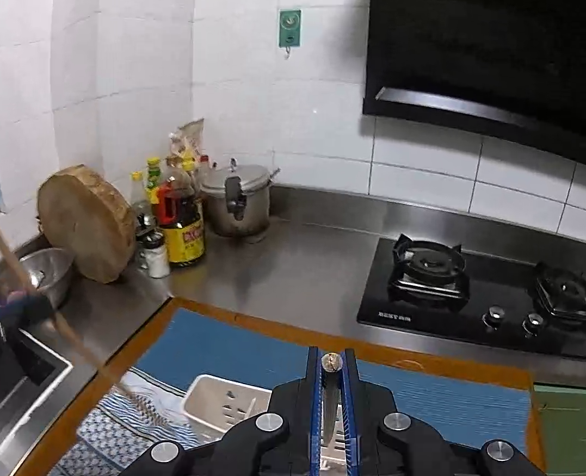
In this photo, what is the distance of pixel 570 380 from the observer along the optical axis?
476 mm

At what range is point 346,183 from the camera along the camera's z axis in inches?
41.95

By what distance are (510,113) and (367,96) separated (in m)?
0.407

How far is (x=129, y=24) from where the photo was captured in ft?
2.418

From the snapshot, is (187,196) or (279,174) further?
(279,174)

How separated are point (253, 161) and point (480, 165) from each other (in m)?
0.746

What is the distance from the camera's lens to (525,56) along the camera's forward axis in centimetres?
63.1

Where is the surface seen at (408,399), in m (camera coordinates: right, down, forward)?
(0.176, 0.248, 0.451)

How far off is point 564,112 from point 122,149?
1.246m

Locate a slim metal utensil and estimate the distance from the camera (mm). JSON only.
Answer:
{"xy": [331, 407], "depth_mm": 108}

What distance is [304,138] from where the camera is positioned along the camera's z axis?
1.052 metres

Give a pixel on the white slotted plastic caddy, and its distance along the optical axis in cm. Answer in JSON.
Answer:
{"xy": [219, 407], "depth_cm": 36.7}

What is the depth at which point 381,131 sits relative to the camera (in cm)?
95.7

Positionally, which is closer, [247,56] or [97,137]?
[97,137]

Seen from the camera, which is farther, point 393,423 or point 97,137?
point 97,137

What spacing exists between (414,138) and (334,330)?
24.60 inches

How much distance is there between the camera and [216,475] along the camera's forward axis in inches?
2.26

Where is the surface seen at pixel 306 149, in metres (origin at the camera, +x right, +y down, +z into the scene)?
(0.040, -0.289, 1.065)

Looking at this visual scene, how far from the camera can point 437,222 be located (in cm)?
98.3
